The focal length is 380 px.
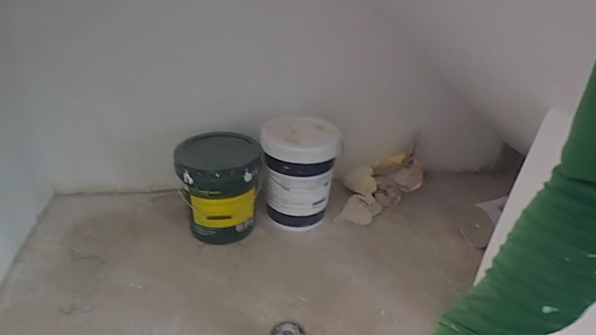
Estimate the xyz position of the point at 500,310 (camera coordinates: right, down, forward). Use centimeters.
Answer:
(19.6, 14.0, 37.0)

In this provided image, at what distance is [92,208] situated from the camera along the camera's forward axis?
5.094ft

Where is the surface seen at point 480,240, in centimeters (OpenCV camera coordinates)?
(68.7, 27.5, 143.0)

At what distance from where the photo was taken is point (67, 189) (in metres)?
1.54

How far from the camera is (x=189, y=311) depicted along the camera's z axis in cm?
116.0

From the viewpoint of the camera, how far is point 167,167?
167.7 cm

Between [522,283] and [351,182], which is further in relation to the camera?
[351,182]

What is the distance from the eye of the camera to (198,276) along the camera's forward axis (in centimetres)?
128.9

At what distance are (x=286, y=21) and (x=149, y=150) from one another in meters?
1.08

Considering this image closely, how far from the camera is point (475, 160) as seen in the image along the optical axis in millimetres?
1926

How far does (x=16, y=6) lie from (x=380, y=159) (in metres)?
1.33

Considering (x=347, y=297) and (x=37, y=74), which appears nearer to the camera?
(x=37, y=74)

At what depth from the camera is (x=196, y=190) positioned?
129.6 centimetres

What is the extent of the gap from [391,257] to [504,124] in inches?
37.30

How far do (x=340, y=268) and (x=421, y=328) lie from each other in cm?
33.4

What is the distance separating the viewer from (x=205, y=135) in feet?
4.90

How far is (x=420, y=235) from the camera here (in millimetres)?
1506

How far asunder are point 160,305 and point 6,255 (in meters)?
0.61

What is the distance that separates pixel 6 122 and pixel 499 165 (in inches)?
80.93

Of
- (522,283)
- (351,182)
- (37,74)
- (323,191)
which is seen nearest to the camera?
(522,283)

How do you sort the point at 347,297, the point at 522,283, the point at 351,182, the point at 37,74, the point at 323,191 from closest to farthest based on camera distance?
the point at 522,283 < the point at 37,74 < the point at 347,297 < the point at 323,191 < the point at 351,182

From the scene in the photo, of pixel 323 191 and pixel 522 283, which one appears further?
pixel 323 191

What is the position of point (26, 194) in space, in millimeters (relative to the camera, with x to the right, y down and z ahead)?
(-973, 97, 1367)
